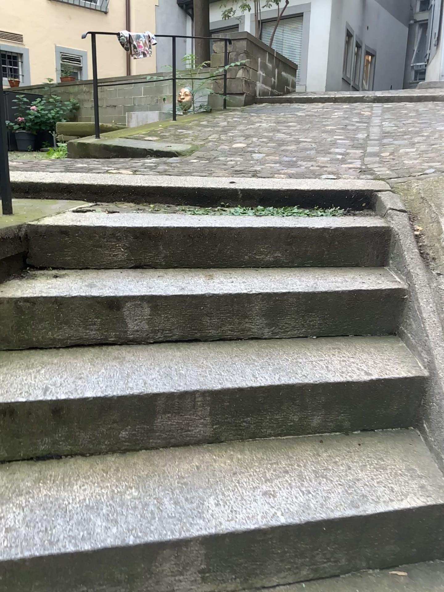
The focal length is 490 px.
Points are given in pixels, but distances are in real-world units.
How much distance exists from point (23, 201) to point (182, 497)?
5.37ft

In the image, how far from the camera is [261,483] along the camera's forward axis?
48.9 inches

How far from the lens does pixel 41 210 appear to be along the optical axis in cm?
215

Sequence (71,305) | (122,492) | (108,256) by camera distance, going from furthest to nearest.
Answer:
(108,256) → (71,305) → (122,492)

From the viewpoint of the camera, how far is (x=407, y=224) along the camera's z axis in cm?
210

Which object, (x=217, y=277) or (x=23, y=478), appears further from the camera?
(x=217, y=277)

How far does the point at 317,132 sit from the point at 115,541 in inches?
152

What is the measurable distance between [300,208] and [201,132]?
92.6 inches

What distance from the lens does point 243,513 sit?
3.74ft

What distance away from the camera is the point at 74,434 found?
1.33 meters

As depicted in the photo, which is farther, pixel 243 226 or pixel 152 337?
pixel 243 226

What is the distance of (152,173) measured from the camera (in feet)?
9.04

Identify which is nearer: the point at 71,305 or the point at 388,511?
the point at 388,511

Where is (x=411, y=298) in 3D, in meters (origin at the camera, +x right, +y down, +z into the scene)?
(0.67, 0.03, 1.73)

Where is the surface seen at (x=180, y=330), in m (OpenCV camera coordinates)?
(-0.14, 0.14, 1.66)

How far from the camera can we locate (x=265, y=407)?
4.66 feet

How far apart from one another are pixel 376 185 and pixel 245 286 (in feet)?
4.38

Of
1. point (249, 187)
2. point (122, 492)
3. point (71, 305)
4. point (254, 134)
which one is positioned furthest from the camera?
point (254, 134)

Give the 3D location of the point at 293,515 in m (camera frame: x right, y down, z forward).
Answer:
(0.17, 0.52, 1.14)

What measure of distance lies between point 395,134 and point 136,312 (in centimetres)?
327

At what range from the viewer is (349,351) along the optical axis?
64.4 inches

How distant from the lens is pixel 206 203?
7.93 ft

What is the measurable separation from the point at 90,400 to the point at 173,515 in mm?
372
